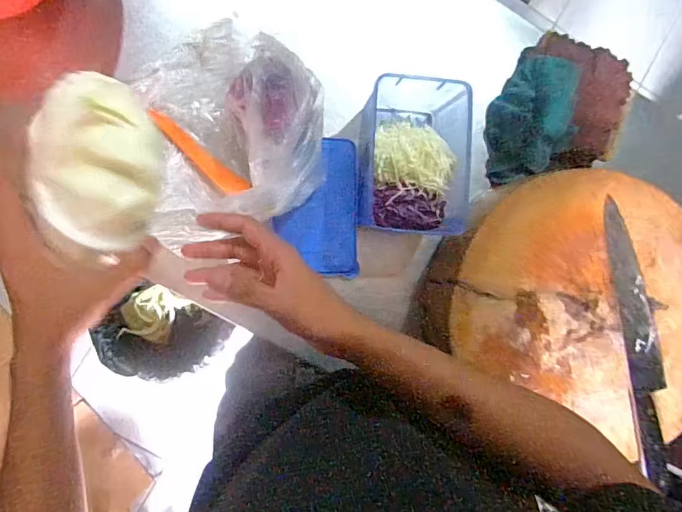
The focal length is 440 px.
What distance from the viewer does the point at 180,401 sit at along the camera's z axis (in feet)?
4.822

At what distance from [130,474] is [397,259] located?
123.8 cm

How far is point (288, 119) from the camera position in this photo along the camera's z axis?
50.8 cm

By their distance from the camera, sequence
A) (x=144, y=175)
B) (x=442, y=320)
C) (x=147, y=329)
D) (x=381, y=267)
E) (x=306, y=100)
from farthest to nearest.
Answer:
1. (x=147, y=329)
2. (x=381, y=267)
3. (x=442, y=320)
4. (x=306, y=100)
5. (x=144, y=175)

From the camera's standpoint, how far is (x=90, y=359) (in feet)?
4.347

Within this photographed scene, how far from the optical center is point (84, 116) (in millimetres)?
308

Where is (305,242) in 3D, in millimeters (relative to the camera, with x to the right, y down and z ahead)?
(-51, -19, 599)

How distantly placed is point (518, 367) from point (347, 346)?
314mm

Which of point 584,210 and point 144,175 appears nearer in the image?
point 144,175

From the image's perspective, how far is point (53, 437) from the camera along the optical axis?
35.2 centimetres

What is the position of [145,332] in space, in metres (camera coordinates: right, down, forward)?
(-0.528, 0.204, 1.157)

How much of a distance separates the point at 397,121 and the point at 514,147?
0.175 m

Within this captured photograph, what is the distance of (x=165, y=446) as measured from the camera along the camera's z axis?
1.430 metres

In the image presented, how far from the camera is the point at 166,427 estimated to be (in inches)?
56.50

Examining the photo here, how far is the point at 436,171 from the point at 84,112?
40.1 cm

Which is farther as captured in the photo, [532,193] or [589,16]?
[589,16]

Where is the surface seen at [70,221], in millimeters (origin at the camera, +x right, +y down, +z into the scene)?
(-200, -26, 311)

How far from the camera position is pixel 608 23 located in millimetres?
1672

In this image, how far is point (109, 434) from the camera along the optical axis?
1.341m

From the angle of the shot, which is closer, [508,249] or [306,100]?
[306,100]

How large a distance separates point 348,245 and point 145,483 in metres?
1.230

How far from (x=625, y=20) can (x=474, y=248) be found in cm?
160.6

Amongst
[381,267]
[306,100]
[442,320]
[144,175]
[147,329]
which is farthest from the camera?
[147,329]
